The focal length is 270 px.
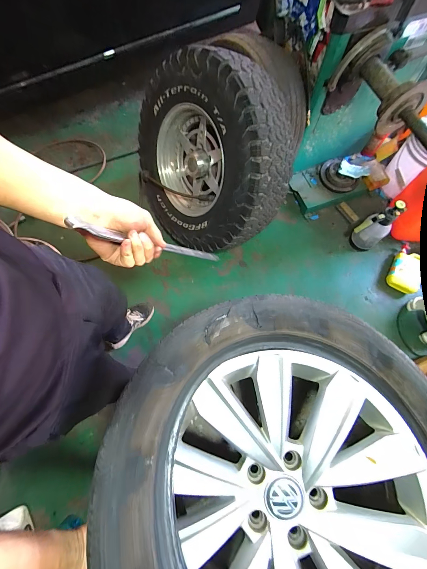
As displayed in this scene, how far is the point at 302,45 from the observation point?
1009 mm

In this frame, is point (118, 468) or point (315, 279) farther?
point (315, 279)

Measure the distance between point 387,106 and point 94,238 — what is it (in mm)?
1003

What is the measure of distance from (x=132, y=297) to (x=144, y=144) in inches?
29.90

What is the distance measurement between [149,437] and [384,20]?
4.281 feet

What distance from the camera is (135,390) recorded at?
1.356 ft

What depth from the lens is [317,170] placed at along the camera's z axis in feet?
4.814

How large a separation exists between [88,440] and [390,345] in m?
1.289

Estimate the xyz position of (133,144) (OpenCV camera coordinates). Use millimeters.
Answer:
(-489, -856, 1618)

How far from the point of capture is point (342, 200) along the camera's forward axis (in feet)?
4.702

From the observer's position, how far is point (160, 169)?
1230mm

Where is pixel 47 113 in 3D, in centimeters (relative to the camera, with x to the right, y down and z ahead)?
(-112.3, -115.6, 179.1)

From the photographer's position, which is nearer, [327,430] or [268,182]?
[327,430]

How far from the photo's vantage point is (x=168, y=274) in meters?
1.415

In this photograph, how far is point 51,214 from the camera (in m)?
0.326

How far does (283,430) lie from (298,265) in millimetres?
1045

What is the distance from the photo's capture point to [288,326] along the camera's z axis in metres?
0.479

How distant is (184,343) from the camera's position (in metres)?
0.444

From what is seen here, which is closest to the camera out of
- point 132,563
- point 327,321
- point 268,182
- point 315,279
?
point 132,563

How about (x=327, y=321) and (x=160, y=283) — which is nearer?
(x=327, y=321)

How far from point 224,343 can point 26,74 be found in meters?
2.242

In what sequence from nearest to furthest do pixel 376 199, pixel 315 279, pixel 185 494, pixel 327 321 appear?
pixel 185 494 < pixel 327 321 < pixel 315 279 < pixel 376 199

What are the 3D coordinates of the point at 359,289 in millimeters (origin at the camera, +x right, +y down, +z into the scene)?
(722, 25, 1309)
